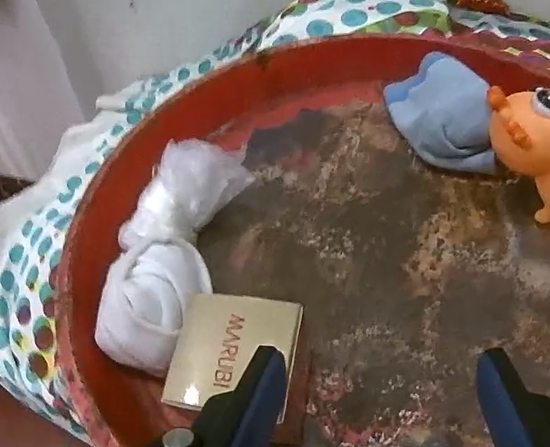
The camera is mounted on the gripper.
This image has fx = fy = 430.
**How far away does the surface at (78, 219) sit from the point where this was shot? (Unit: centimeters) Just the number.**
21.2

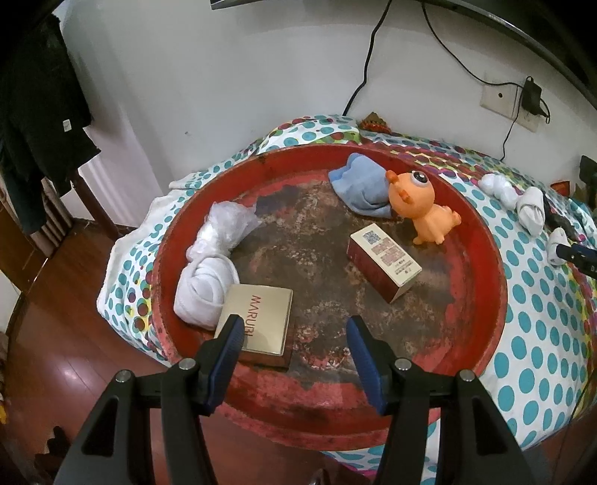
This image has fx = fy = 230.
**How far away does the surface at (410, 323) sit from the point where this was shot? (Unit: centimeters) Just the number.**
16.3

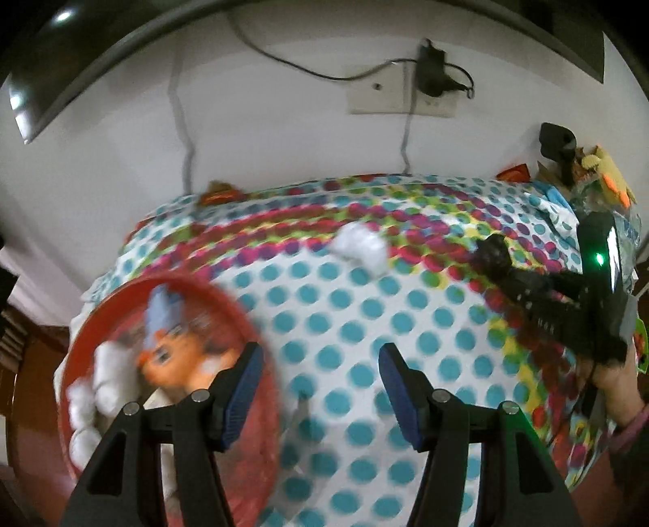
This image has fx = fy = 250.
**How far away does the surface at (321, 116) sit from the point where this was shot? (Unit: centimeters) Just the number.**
30.5

